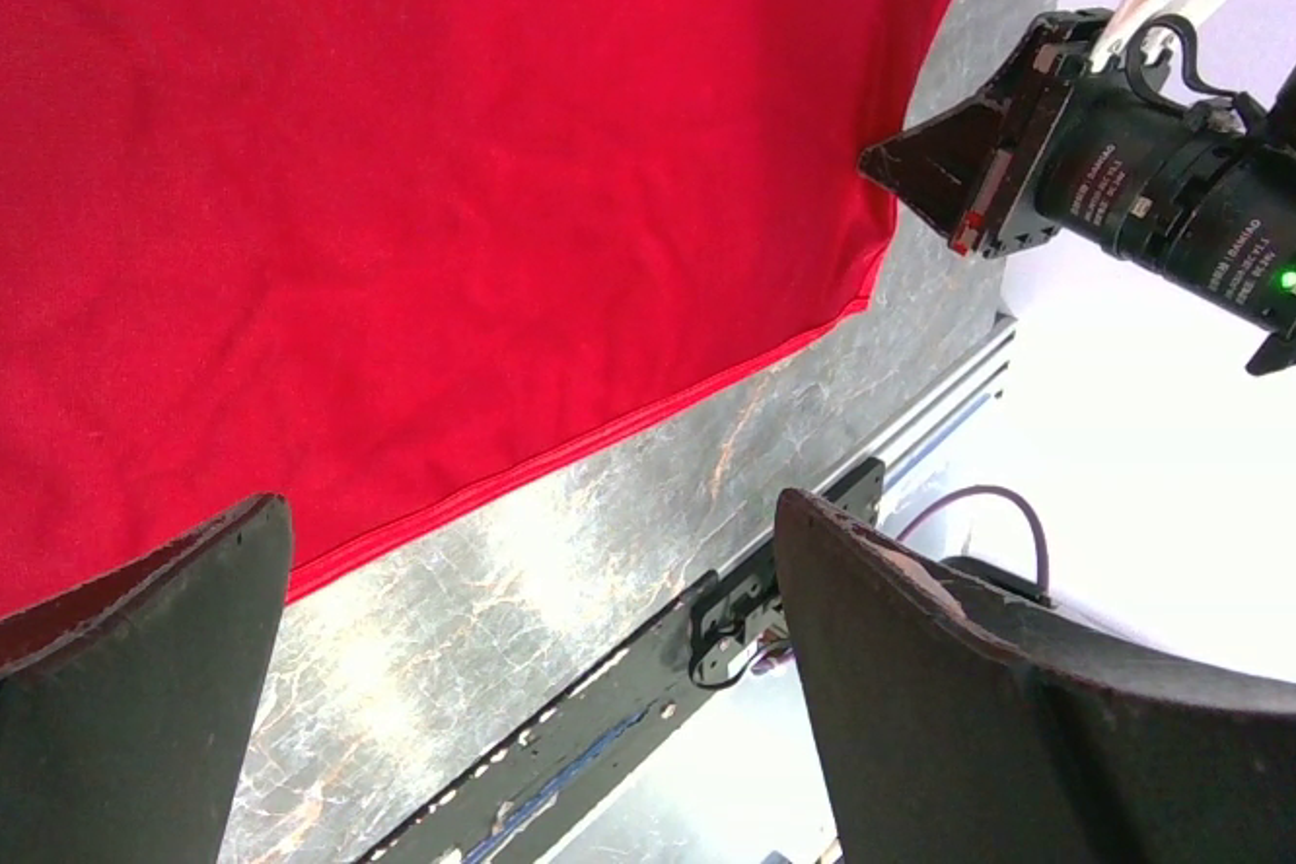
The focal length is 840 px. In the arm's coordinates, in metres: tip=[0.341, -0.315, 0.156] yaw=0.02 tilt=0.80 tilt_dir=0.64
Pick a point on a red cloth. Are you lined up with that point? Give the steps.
Red cloth: at (207, 216)
Going straight down, the gripper lands at: (219, 301)
Offset right in the picture ≈ 0.000 m
Offset up in the picture ≈ 0.025 m
Picture right, in the arm's axes = (cos(yaw), sin(yaw)) = (cos(0.02), sin(0.02)) = (1.000, 0.020)
Picture up, in the arm's axes = (-sin(yaw), cos(yaw)) = (-0.020, 1.000)
Move = offset right × picture right + offset up × picture up = 0.000 × (1.000, 0.020) + 0.025 × (-0.020, 1.000) = (-0.001, 0.025) m
Goal = tip + move = (0.341, -0.315) + (-0.001, 0.025) = (0.340, -0.290) m
Length of the move = √((-0.001)² + 0.025²) = 0.025 m
Lined up (within 0.02 m)? 0.025 ≥ 0.02, so no
